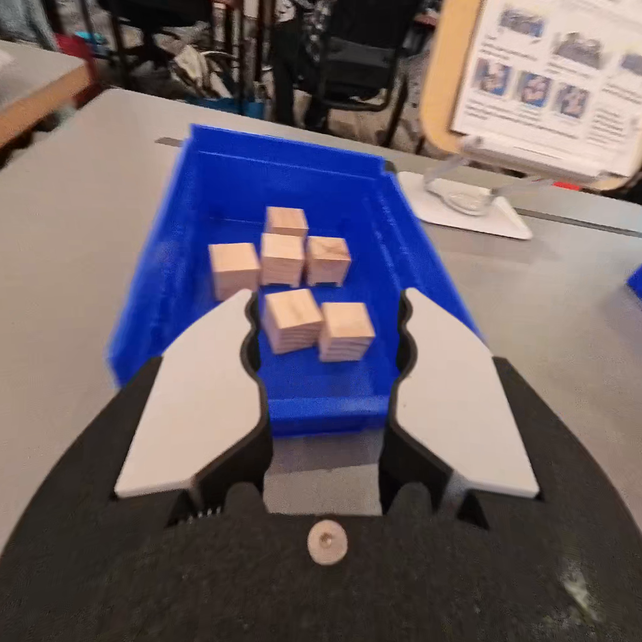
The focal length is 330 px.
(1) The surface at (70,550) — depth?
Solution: 2.1 inches
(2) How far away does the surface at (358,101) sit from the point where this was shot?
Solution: 71.4 inches
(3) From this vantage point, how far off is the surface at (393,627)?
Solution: 1.6 inches
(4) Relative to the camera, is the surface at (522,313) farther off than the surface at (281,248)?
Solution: yep
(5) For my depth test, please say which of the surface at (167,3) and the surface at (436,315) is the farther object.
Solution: the surface at (167,3)
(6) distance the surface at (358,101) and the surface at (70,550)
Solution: 86.1 inches
